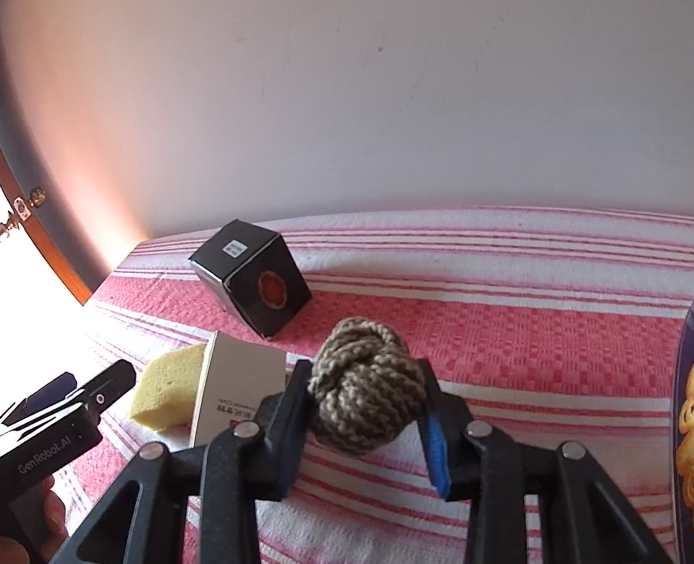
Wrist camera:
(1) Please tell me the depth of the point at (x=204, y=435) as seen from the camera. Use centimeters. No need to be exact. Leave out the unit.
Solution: 11
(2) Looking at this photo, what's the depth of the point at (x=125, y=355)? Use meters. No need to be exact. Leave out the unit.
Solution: 0.25
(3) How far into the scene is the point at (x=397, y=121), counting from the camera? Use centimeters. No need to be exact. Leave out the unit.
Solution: 24
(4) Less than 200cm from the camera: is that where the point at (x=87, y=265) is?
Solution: yes
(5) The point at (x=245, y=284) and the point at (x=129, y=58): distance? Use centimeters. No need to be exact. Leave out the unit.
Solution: 36
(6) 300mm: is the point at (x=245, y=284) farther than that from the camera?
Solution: no
